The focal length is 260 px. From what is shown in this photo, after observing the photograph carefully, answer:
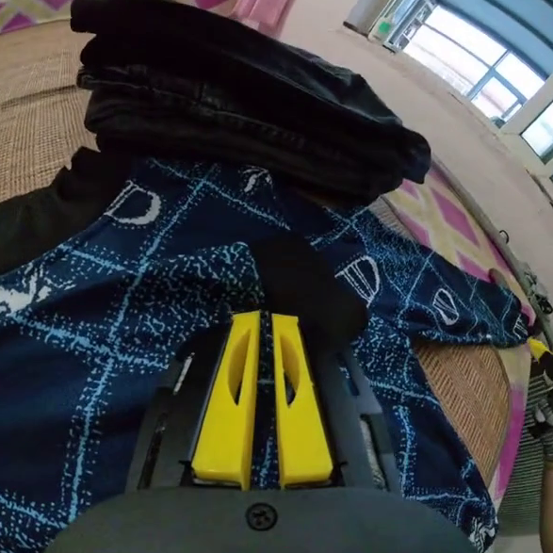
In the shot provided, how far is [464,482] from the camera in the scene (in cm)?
21.1

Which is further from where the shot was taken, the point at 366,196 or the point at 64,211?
the point at 366,196

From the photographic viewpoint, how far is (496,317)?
0.51m

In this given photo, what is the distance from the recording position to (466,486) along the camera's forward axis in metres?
0.21

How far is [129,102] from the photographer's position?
241 millimetres

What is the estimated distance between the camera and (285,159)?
33.1 cm

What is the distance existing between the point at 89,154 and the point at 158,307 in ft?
0.70

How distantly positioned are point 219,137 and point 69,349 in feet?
0.89

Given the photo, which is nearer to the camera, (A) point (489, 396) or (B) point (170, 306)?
(B) point (170, 306)

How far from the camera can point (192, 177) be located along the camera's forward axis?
289 mm

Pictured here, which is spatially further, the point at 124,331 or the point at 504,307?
the point at 504,307

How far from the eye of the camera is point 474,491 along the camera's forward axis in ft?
0.69

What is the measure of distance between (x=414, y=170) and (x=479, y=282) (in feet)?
1.32

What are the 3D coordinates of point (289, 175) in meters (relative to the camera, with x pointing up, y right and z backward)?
(0.136, 0.018, -0.346)

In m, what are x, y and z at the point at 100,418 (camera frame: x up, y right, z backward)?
(-0.090, -0.117, -0.135)

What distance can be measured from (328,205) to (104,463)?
0.39 meters

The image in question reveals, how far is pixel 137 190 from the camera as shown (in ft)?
0.82

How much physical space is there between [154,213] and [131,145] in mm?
105

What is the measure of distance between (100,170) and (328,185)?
0.29 m

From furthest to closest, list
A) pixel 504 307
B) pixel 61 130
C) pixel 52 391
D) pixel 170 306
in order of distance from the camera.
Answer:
pixel 504 307 > pixel 61 130 > pixel 170 306 > pixel 52 391

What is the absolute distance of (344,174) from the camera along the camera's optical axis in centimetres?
36.3

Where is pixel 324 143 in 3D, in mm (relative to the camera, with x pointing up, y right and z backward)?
(175, 63, -327)

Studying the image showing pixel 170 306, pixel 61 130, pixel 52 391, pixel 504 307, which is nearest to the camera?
pixel 52 391
